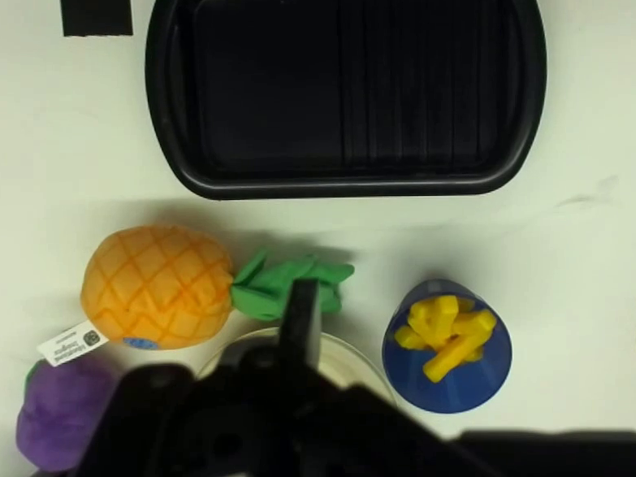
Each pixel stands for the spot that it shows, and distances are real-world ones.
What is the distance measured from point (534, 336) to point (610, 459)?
360 mm

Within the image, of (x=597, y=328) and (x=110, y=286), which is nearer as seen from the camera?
(x=110, y=286)

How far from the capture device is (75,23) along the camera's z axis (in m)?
0.429

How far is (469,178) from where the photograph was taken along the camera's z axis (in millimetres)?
382

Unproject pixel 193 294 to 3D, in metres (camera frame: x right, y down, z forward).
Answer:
(-0.077, 0.035, 0.381)

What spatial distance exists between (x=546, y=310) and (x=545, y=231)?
58 mm

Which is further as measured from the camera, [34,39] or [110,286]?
[34,39]

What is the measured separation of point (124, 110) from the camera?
17.17 inches

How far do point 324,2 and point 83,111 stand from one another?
19.0 centimetres

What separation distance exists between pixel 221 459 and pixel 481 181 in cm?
30.3

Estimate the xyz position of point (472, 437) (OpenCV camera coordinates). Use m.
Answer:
(0.025, 0.033, 0.097)

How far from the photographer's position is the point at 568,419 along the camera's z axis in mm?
439

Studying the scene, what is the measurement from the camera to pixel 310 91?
0.415 metres

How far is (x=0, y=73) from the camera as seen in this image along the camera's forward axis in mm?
444

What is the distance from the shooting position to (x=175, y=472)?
0.109 m

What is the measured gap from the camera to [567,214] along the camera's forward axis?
0.407 metres

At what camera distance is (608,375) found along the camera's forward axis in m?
0.427

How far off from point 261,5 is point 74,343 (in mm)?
265

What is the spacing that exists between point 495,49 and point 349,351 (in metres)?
0.230

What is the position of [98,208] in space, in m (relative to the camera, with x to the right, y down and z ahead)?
(-0.161, -0.023, 0.454)
